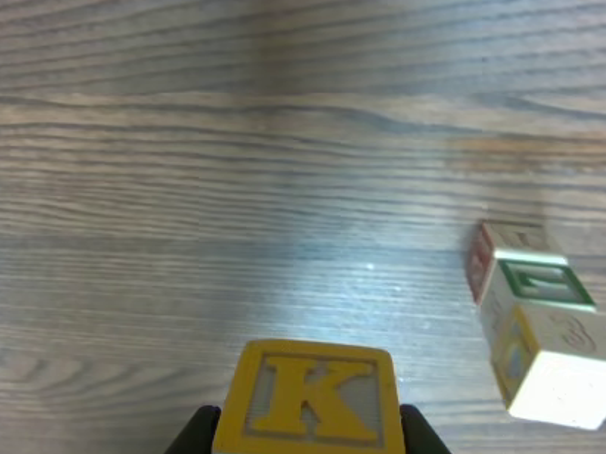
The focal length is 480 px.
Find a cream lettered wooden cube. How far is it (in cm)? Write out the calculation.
Position in the image: (521, 242)
Edge pixels: (466, 270), (546, 233)
Apparent size = √((546 − 466)² + (270 − 233)²) = 88 px
Actual size ≈ 3.8 cm
Distance from the camera = focal length × actual size ÷ apparent size = 480 × 3.8 ÷ 88 = 20.7 cm
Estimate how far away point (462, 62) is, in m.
0.189
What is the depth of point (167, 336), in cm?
28.4
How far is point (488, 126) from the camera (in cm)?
20.1
